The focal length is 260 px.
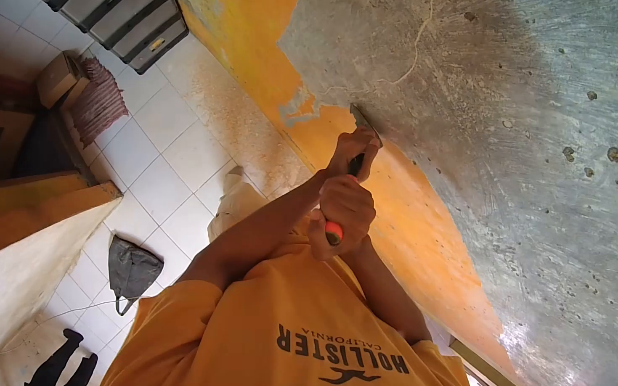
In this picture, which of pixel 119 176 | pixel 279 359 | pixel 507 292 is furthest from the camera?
pixel 119 176

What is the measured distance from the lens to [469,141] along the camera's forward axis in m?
0.305

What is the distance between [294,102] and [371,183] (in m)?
0.370

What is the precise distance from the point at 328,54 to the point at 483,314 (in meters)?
0.953

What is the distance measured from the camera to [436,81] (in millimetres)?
281

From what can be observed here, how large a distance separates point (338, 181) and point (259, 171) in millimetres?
1150

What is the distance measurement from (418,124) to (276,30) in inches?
15.37

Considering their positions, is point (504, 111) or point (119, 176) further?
point (119, 176)

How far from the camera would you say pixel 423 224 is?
2.248ft

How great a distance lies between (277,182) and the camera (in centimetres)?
149.1

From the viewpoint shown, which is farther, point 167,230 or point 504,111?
point 167,230

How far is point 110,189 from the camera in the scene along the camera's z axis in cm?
114.9

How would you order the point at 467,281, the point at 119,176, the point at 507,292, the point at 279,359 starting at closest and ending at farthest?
the point at 279,359
the point at 507,292
the point at 467,281
the point at 119,176

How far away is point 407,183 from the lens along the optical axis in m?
0.593

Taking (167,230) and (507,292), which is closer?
(507,292)

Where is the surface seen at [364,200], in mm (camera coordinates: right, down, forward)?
(70, 10, 323)

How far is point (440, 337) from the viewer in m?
2.131

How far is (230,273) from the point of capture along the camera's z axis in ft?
1.102

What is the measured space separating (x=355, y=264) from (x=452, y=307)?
0.954 metres

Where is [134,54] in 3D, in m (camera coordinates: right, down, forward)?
(-0.880, -0.698, 0.946)

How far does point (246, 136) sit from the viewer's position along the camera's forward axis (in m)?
1.406

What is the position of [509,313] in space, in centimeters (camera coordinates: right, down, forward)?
(57.8, 34.8, 51.3)

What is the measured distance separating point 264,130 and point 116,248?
1199mm
